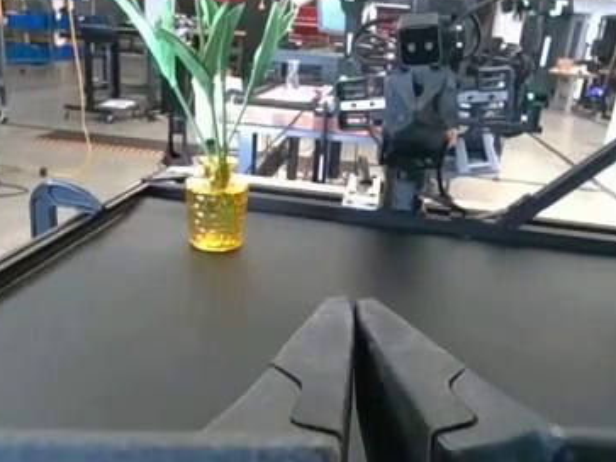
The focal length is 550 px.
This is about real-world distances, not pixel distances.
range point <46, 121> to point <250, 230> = 520.0 cm.
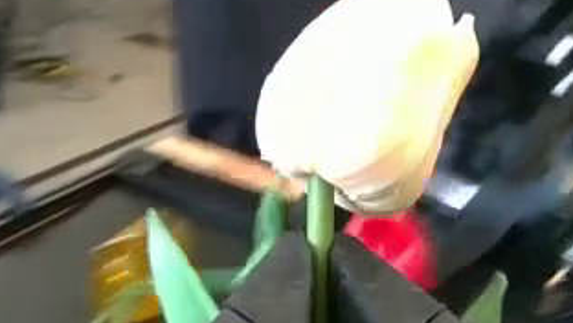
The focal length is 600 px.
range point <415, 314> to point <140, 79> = 430.2 cm.
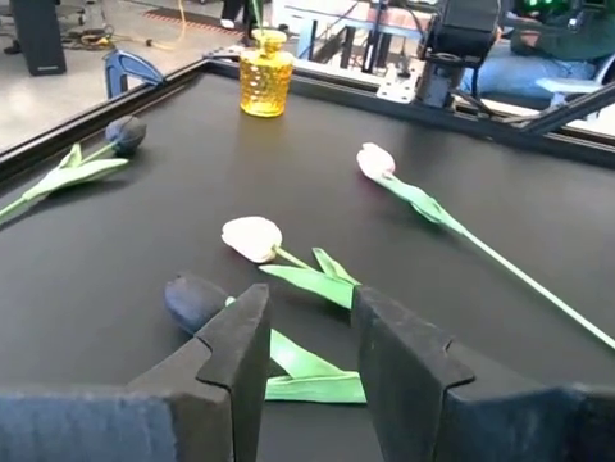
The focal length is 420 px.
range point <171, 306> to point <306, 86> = 49.0 cm.
